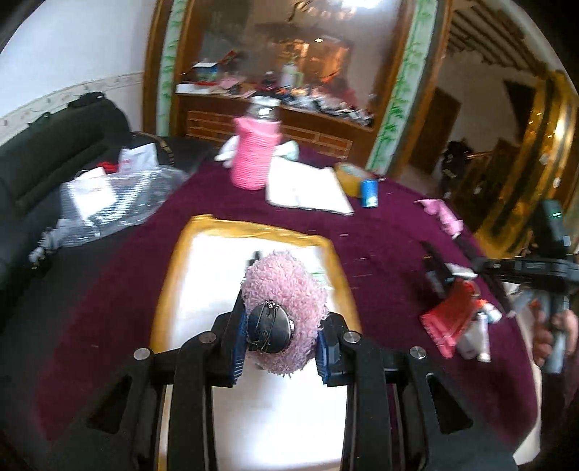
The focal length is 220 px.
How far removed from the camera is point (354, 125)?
1076mm

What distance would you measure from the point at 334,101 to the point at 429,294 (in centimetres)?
121.3

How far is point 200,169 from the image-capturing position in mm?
456

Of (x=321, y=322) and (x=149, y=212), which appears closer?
(x=321, y=322)

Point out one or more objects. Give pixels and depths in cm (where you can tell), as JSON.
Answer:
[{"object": "blue battery", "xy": [369, 188], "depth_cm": 48.3}, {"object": "pink knitted bottle", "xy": [255, 151], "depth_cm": 37.9}, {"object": "gold-rimmed tray", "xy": [253, 232], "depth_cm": 29.0}, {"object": "white notebook", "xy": [307, 188], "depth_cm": 46.8}, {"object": "fluffy pink puff", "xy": [286, 286], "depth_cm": 9.4}, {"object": "dark sofa", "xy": [54, 159]}]

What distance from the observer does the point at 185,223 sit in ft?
1.05

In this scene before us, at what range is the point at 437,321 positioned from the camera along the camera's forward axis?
25.1cm

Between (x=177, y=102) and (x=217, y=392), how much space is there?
4.752 ft

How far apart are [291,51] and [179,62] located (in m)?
0.67

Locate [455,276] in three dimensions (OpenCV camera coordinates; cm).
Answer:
(37.4, 8.0, 35.8)

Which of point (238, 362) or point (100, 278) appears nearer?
point (238, 362)

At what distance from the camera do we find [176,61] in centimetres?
90.1

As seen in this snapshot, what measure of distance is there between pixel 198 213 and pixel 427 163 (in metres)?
5.01

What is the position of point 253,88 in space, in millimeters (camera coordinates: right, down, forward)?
(-147, -861, 1067)

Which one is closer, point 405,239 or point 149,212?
point 405,239

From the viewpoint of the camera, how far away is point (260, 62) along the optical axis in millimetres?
1046

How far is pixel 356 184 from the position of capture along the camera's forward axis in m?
0.50

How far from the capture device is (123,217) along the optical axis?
686mm
